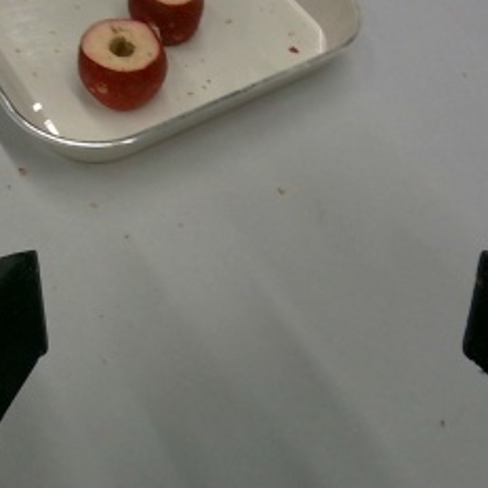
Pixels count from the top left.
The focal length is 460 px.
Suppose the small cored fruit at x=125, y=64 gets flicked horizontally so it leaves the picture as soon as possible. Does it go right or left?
Left

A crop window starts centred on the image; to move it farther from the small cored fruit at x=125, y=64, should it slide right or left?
Right

